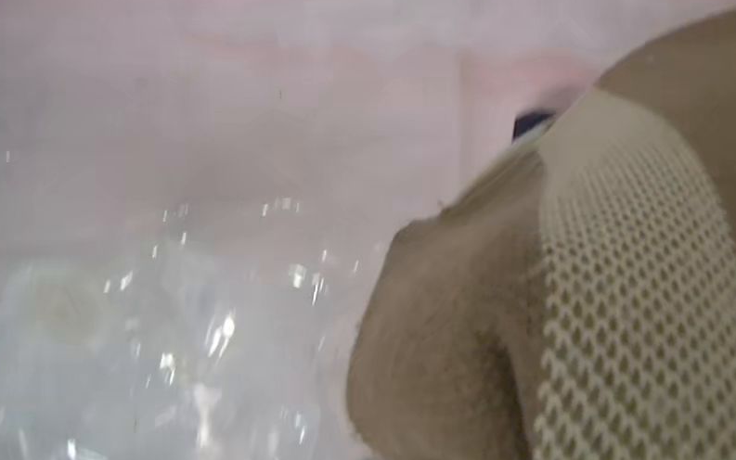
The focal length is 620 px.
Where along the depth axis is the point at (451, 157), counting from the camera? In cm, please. Approx. 42.6 cm
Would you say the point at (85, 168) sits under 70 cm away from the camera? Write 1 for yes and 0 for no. 1
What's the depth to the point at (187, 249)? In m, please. Approx. 0.493 m
